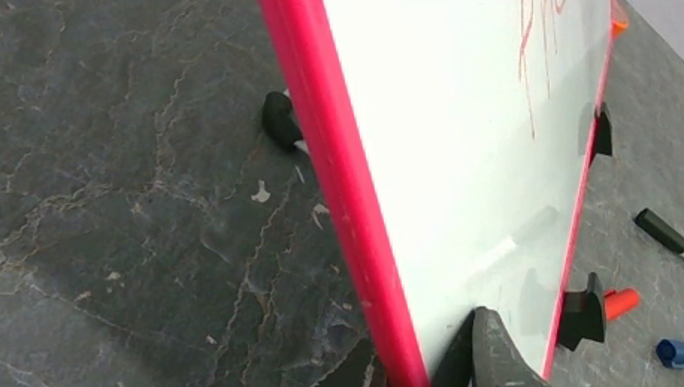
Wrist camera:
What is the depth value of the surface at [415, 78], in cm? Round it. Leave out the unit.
10
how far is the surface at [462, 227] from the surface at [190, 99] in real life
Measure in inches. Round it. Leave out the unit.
6
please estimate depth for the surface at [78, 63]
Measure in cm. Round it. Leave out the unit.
24
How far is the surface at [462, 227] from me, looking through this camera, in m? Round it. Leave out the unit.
0.13
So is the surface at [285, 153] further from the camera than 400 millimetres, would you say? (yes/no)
No
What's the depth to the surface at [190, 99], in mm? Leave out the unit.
256
